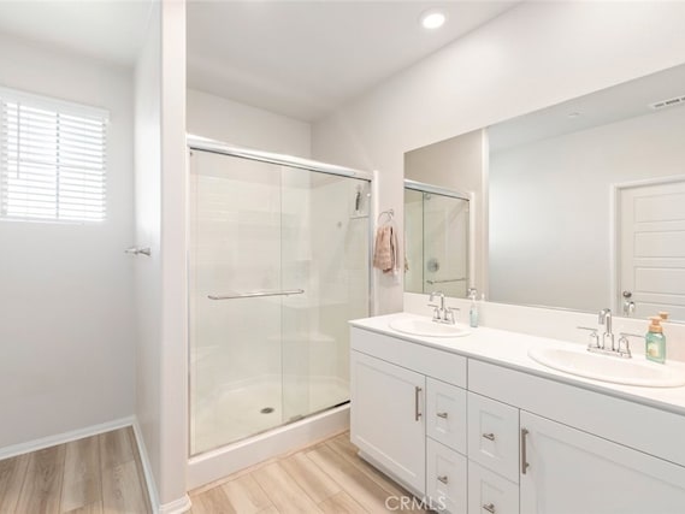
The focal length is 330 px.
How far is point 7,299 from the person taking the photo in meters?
2.02

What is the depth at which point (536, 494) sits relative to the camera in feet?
3.84

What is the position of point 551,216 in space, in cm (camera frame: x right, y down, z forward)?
(105, -21, 165)

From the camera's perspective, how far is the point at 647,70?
1.34m

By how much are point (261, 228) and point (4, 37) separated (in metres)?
1.86

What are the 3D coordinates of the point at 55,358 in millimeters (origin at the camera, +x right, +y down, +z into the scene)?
(-1872, 661, 2168)

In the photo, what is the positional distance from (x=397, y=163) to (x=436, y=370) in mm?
1504

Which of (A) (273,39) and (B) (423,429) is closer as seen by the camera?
(B) (423,429)

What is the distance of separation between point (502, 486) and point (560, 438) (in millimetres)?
326

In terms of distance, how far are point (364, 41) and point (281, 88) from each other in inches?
34.1

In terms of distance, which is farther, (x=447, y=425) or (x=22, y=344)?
(x=22, y=344)

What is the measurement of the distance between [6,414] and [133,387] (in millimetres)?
654

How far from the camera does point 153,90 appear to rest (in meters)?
1.72

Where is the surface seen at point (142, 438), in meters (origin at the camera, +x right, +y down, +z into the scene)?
(-1.25, 1.14, 2.08)

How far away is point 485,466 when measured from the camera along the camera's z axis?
4.32 feet

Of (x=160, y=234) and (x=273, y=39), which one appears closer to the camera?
(x=160, y=234)

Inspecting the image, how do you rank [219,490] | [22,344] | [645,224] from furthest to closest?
1. [22,344]
2. [219,490]
3. [645,224]

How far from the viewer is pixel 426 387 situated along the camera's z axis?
1.56m

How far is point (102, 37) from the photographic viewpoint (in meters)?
2.03

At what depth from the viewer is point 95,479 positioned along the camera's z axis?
1825mm

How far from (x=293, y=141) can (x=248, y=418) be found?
2.46m

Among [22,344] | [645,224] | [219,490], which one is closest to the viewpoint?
[645,224]

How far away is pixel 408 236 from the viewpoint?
7.80ft
